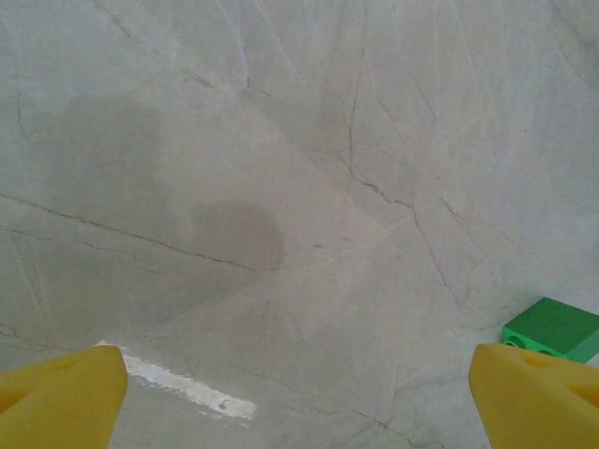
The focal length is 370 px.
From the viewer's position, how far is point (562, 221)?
0.666ft

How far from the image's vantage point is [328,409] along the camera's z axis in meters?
0.15

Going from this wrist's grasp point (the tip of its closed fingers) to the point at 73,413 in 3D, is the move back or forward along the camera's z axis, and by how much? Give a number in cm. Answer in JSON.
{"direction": "back", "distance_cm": 2.0}

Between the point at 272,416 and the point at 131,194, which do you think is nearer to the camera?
the point at 131,194

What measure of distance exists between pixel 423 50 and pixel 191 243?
0.11 metres

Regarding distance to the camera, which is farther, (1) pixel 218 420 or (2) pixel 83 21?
(1) pixel 218 420

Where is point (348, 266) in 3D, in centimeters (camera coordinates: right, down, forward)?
(2.1, 1.6, 14.2)

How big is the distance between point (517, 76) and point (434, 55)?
52 millimetres

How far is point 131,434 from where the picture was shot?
0.12 m

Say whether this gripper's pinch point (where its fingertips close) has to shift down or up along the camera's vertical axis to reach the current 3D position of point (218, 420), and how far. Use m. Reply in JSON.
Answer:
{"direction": "down", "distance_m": 0.034}

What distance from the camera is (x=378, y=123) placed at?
0.14 metres

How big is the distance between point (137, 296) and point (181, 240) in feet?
0.07

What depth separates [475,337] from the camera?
188 mm

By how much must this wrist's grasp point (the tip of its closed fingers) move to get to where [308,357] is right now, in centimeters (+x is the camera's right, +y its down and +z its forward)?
(0.5, 1.6, 4.9)

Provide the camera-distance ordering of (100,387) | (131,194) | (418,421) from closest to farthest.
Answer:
(100,387), (131,194), (418,421)

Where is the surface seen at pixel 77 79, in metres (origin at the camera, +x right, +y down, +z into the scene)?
(-0.055, -0.037, 0.092)

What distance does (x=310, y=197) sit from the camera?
12.8 cm

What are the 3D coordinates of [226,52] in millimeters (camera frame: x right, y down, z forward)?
(-20, -50, 107)

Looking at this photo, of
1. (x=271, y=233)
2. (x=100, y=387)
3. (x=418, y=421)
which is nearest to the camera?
(x=100, y=387)

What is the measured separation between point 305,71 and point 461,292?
126mm

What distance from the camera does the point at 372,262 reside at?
146mm

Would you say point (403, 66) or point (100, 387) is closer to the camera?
point (100, 387)

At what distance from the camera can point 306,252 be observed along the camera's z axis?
0.433 feet

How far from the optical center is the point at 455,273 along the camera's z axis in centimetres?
17.1

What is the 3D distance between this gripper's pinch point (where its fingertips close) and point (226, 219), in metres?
0.05

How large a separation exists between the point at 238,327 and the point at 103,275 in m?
0.05

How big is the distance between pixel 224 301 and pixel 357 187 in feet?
0.20
